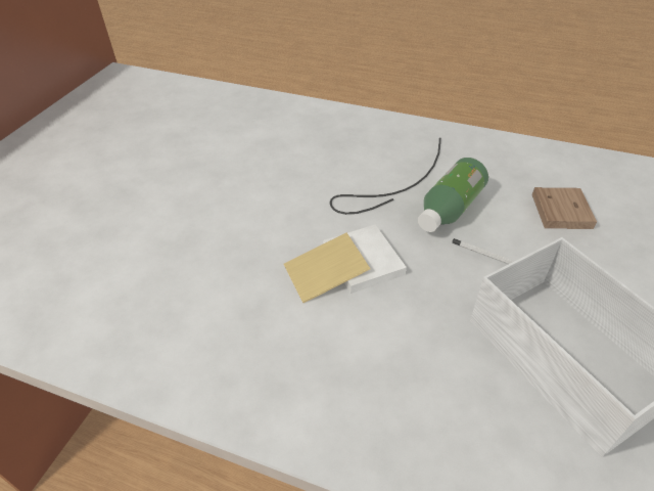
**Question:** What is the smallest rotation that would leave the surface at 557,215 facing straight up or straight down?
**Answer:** ~1°

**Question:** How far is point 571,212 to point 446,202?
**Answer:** ~196 millimeters

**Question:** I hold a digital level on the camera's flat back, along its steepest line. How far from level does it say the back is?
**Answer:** ~45°

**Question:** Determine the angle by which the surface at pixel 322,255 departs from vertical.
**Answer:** ~76°

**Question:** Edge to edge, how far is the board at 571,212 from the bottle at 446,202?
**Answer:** ~75 millimeters

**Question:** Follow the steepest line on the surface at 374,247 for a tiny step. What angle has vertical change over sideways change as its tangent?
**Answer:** ~0°

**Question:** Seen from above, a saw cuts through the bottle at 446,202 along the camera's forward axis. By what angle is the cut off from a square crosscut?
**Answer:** ~53°

